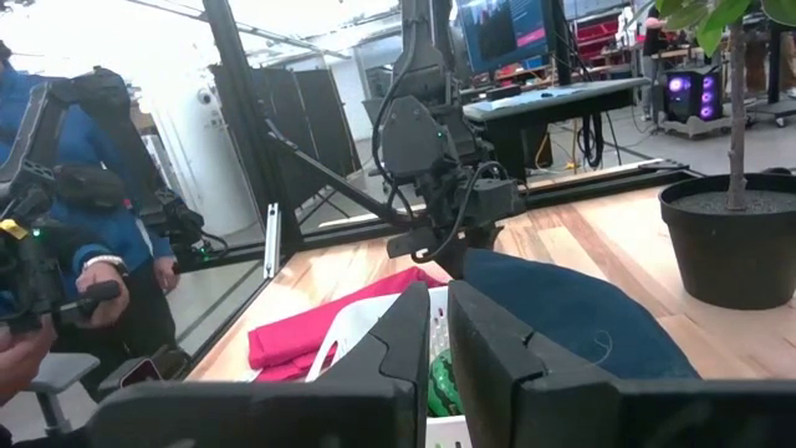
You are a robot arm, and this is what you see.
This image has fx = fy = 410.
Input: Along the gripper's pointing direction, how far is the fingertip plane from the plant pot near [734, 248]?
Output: 22.0cm.
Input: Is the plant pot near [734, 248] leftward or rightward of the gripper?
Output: Right.
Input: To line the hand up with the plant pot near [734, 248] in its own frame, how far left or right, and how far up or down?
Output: 27.7cm right / 8.3cm down.
